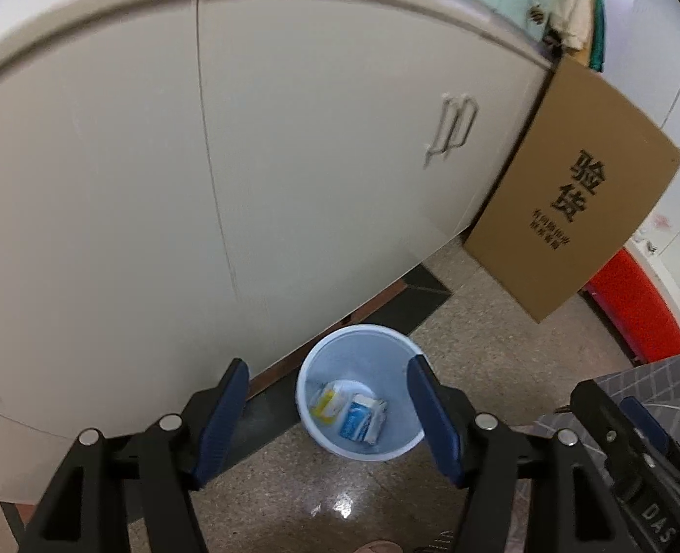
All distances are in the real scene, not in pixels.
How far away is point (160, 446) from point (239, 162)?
0.749ft

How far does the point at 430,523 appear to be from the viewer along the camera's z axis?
53.2cm

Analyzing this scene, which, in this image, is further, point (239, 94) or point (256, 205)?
point (256, 205)

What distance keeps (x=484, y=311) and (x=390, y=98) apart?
0.84 metres

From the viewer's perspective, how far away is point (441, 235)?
884mm

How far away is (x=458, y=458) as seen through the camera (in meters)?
0.07

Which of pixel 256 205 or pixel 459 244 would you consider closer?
pixel 256 205

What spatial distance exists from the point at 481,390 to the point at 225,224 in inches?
32.30

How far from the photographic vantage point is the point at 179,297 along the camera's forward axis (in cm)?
29.3

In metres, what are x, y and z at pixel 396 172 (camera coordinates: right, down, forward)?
(0.084, -0.155, 0.426)

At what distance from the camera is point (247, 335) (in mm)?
466

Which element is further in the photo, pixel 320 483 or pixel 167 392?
pixel 320 483

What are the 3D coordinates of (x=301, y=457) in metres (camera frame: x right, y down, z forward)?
(-0.087, 0.423, 0.607)

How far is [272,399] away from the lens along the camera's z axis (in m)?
0.68

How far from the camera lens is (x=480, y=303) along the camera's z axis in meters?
0.96

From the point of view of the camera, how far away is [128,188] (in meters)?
0.17

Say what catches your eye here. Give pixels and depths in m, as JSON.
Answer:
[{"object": "bin", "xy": [361, 392], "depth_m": 0.700}]

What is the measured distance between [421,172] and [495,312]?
68.5 cm
